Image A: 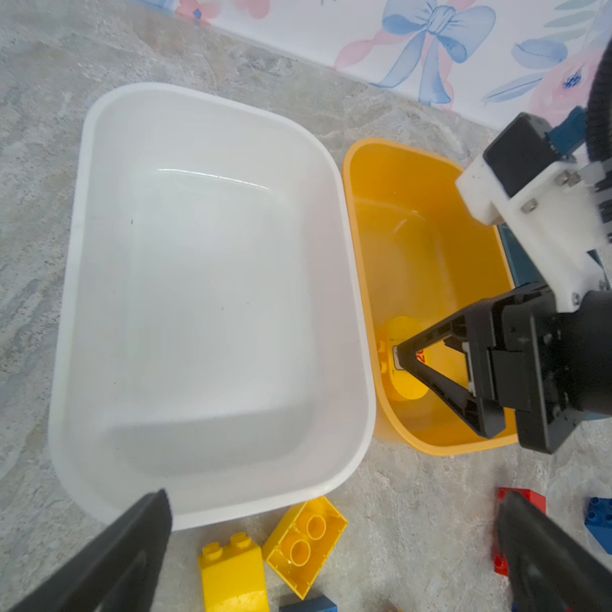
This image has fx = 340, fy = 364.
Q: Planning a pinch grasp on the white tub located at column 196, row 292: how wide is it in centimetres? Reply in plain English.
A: It's about 16.3 cm across.
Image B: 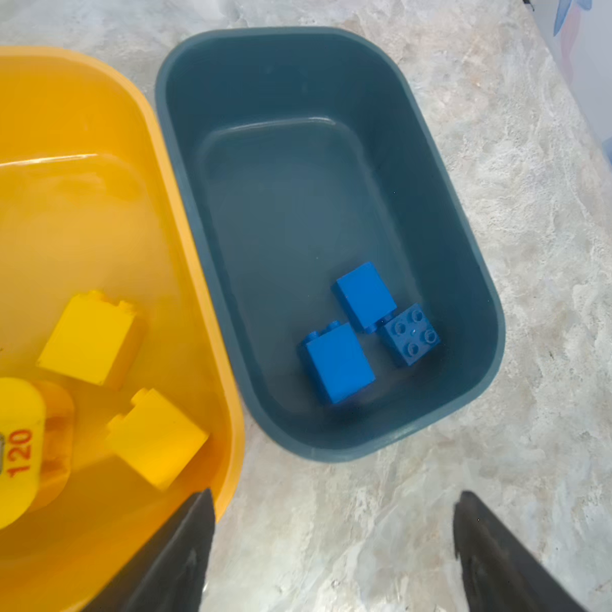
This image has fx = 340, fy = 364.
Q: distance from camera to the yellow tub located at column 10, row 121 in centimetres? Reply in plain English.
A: The depth is 19.5 cm.
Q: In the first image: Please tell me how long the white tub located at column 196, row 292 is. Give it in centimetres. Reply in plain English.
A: Approximately 24.7 cm.
